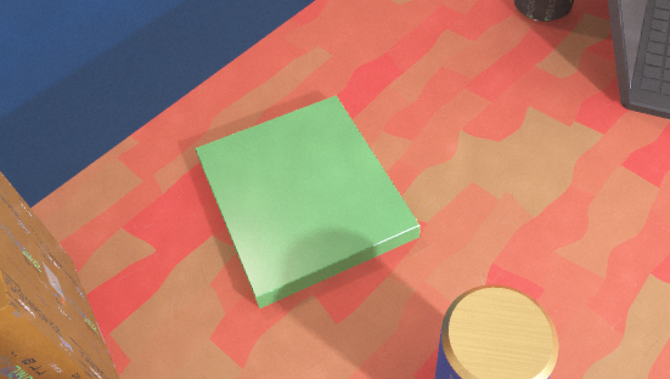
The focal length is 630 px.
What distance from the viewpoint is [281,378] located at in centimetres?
48.2

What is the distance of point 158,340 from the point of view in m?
0.507

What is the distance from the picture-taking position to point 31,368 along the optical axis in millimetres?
362

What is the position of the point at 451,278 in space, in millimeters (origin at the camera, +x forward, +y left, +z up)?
(517, -95, -73)

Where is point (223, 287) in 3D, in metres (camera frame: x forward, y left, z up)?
(0.530, 0.092, -0.080)

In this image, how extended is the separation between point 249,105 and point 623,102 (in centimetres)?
37.1

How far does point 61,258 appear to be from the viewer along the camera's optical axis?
512mm

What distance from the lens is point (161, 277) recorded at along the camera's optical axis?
0.540 meters

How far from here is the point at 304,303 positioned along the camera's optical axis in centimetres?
51.6

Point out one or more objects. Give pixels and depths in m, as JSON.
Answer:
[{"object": "can", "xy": [491, 363], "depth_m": 0.351}, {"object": "box", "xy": [304, 199], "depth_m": 0.550}]

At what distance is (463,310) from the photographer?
1.215 ft

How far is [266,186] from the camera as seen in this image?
1.842ft
